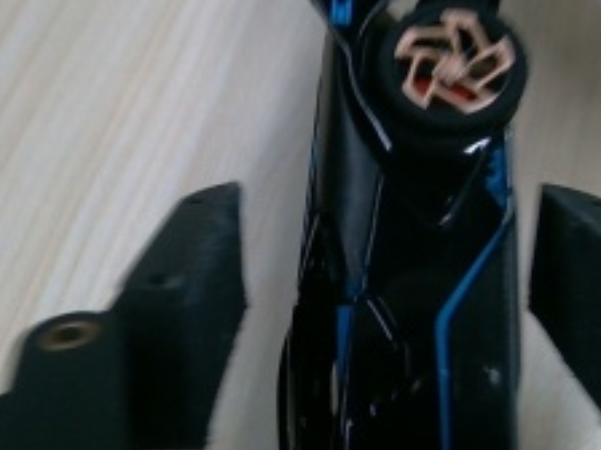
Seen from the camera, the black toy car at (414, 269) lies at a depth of 3 in.
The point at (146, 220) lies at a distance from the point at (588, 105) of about 5 in.
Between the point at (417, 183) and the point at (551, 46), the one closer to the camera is the point at (417, 183).
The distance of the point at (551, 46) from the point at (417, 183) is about 4 in.
